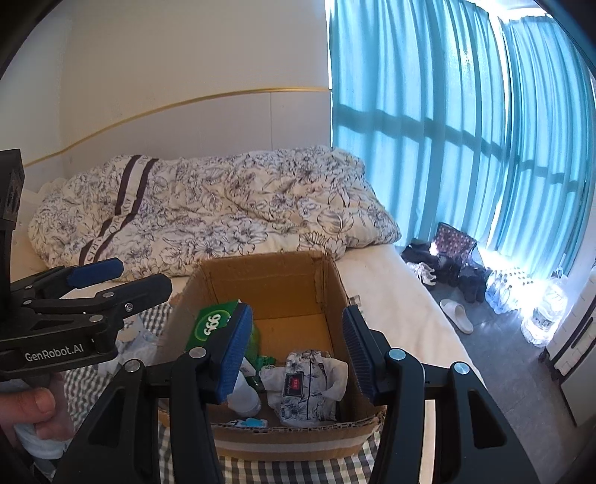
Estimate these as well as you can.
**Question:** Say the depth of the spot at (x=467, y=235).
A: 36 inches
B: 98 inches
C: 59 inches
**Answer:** C

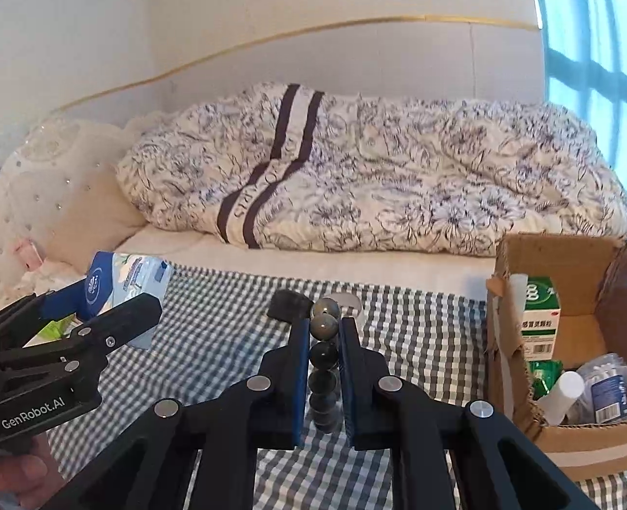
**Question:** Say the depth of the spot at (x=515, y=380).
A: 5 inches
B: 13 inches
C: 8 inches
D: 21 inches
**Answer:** C

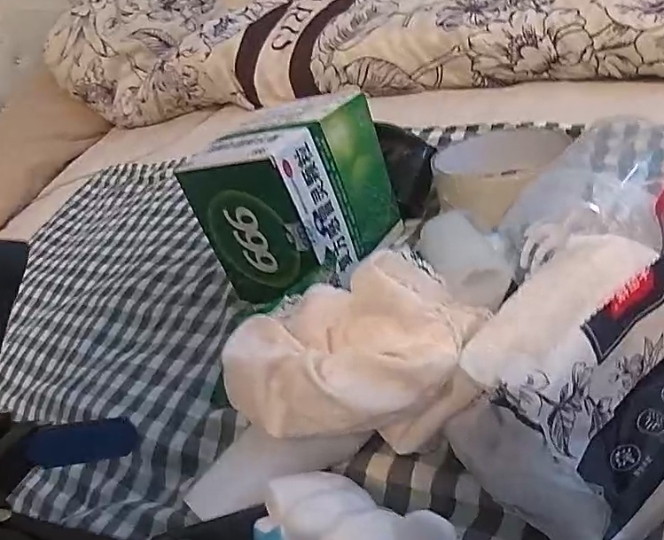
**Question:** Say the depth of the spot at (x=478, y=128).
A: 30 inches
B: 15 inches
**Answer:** B

